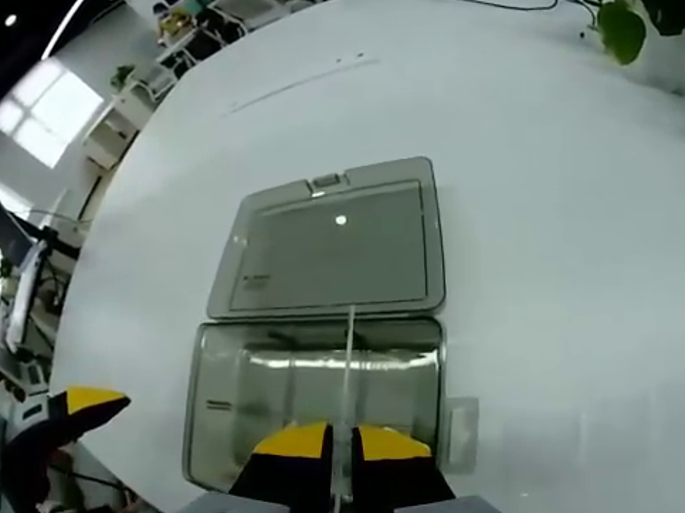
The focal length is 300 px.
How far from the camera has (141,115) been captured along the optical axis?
2850 millimetres

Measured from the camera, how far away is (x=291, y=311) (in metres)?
0.19

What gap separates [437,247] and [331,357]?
0.10 meters

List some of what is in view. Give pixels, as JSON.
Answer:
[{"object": "divider", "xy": [349, 356]}]

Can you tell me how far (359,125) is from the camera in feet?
0.98

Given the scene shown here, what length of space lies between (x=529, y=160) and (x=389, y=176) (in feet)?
0.40

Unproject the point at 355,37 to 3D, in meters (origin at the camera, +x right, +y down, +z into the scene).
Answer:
(0.022, -0.399, 0.437)

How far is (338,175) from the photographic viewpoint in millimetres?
228

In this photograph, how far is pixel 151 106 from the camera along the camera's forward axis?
2.82 meters

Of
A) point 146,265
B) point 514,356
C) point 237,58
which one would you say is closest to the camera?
point 514,356

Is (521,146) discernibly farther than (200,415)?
Yes

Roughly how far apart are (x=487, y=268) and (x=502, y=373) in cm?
6.9

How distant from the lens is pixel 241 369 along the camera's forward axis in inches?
8.45

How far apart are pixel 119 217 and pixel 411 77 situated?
0.57 m

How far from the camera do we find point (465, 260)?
0.19 m

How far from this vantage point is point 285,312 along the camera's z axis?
7.60 inches

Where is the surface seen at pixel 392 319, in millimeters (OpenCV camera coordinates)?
(25, 31, 147)

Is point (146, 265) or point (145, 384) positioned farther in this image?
point (146, 265)
